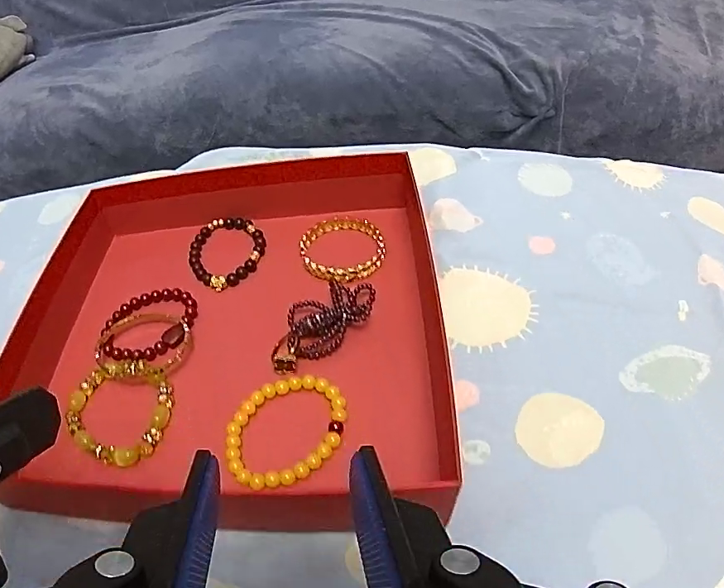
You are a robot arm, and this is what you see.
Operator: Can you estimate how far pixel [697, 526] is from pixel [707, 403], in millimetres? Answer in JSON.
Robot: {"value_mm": 77}
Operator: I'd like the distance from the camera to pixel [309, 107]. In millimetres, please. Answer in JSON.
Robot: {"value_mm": 795}
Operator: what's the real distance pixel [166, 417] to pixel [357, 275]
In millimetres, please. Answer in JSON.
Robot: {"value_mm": 144}
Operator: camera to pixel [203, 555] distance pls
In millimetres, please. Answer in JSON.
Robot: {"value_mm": 87}
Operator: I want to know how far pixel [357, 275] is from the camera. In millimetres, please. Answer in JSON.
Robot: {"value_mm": 324}
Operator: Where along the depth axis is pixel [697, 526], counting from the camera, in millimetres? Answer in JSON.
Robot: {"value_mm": 197}
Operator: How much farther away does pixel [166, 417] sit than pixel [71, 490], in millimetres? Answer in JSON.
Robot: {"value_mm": 70}
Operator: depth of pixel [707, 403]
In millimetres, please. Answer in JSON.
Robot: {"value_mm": 245}
